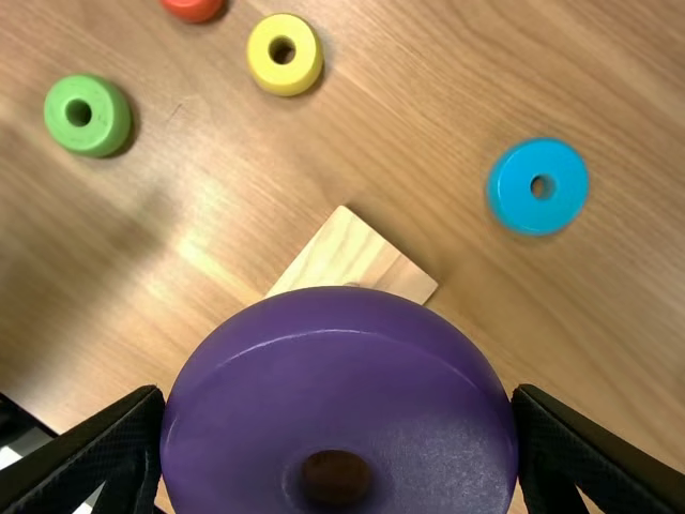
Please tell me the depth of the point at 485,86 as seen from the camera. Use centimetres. Estimated at 27 centimetres.
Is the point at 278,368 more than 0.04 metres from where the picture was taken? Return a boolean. true
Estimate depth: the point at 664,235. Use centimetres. The point at 664,235 sits about 28 centimetres away.
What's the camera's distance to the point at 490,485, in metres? About 0.08 metres from the camera.
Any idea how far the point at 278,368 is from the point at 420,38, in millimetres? 265 millimetres
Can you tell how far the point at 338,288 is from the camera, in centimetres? 9 centimetres, roughly.
